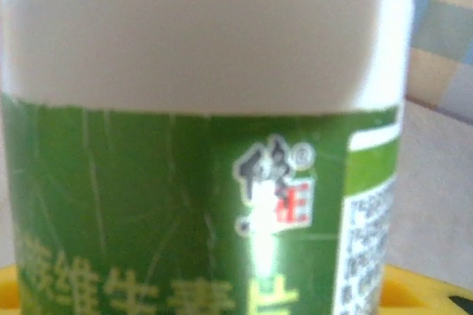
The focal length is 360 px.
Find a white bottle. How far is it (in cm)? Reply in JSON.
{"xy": [206, 53], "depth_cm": 4.3}
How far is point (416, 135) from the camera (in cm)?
55.3
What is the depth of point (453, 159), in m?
0.510
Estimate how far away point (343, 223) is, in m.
0.047
